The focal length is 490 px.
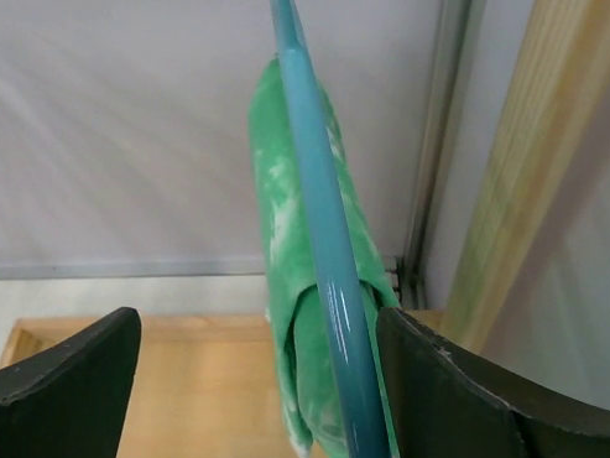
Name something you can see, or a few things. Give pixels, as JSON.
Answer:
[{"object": "teal hanger", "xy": [343, 302]}]

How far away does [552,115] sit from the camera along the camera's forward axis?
7.25 inches

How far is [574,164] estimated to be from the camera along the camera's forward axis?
212 millimetres

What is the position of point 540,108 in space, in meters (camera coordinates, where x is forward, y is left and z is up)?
(0.188, -0.087, 0.045)

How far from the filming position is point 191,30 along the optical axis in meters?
0.428

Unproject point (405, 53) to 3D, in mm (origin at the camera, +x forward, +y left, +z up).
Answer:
(445, -88, 155)

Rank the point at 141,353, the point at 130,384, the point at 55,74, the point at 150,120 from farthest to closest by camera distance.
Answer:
the point at 141,353 → the point at 150,120 → the point at 55,74 → the point at 130,384

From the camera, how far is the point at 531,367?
0.898 feet

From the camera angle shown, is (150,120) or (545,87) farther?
(150,120)

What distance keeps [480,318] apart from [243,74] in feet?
1.018

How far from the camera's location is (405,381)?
0.402 feet

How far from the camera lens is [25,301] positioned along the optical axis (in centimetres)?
71.3

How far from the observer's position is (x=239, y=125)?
0.515 m

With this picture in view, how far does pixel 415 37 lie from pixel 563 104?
280 millimetres

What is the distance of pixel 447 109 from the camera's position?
0.460 metres

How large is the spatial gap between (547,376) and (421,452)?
0.581ft

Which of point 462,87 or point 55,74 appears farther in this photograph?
point 55,74
